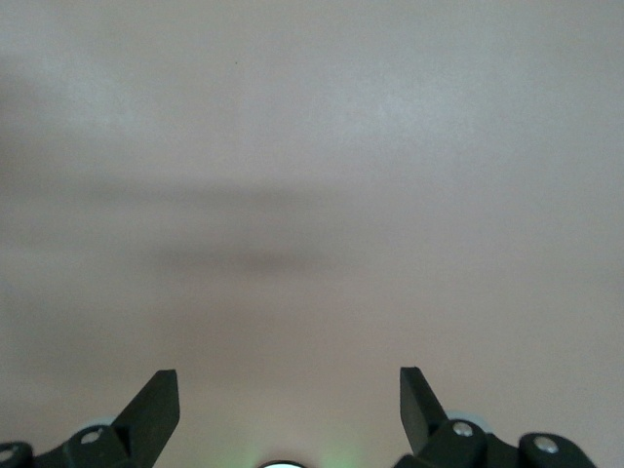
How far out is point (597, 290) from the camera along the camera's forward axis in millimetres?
587

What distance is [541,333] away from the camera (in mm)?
611

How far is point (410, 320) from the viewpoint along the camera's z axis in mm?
616

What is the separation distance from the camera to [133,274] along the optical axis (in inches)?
24.42

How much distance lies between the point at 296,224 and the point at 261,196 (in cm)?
6.9

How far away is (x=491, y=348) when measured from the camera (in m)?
0.622

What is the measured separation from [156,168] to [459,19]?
0.480m

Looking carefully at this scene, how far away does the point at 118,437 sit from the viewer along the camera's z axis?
107 mm

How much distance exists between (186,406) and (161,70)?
562 millimetres

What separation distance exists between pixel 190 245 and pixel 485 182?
1.519 ft

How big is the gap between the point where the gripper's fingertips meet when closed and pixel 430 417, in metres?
0.068

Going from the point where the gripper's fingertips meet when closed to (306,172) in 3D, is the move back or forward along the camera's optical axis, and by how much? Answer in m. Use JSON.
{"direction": "forward", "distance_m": 0.402}

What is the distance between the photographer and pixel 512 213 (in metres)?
0.565

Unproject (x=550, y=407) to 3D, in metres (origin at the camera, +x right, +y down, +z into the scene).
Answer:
(0.406, 0.296, 0.644)

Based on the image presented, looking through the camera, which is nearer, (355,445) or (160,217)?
(160,217)

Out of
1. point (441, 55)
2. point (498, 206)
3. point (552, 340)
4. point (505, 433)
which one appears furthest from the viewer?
point (505, 433)

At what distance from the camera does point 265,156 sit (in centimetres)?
56.3

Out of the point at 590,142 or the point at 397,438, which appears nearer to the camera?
the point at 590,142

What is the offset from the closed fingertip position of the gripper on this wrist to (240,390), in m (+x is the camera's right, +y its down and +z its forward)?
(-0.121, 0.215, 0.502)

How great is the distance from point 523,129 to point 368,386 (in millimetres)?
476

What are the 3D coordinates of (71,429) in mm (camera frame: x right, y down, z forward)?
(-454, 363, 699)

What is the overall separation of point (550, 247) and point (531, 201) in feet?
0.263

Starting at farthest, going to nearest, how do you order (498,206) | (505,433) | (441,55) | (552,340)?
1. (505,433)
2. (552,340)
3. (498,206)
4. (441,55)

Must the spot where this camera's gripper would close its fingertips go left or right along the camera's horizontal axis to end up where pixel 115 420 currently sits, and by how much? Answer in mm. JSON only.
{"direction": "left", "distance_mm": 50}

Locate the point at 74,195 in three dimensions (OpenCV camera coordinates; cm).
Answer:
(-37.8, -6.3, 59.0)

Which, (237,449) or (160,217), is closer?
(160,217)

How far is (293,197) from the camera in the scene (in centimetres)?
57.7
